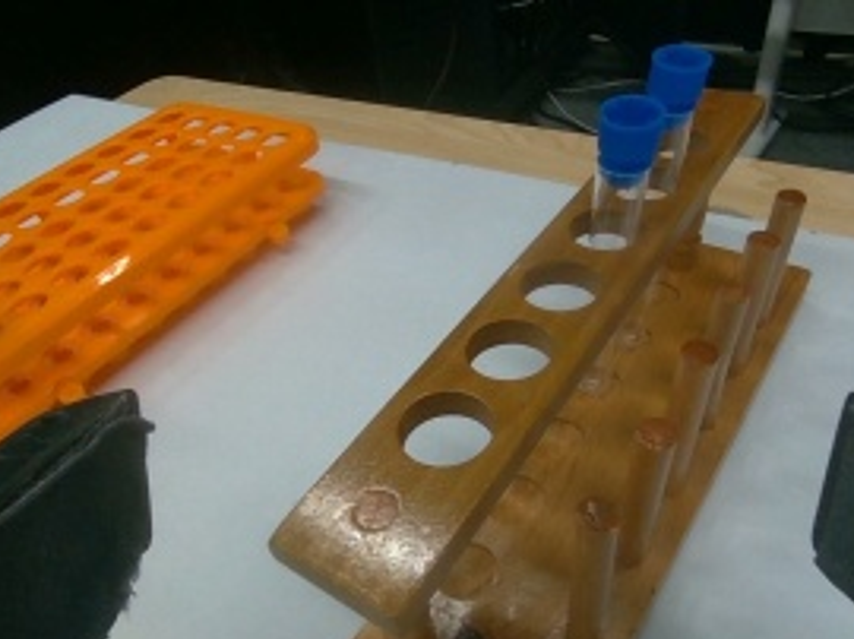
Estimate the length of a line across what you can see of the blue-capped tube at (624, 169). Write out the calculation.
Real span ≈ 4.1 cm
Edges: (614, 247), (634, 97)
Apparent span = √((634 − 614)² + (247 − 97)²) = 151 px
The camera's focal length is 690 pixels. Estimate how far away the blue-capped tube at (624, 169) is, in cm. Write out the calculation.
Depth = focal length × real span ÷ apparent span = 690 × 4.1 ÷ 151 = 18.7 cm
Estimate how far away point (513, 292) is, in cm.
19.1
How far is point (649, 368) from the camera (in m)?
0.260
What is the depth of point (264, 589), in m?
0.233
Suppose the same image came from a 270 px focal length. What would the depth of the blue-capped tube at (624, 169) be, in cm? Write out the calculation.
Depth = focal length × real span ÷ apparent span = 270 × 4.1 ÷ 151 = 7.3 cm
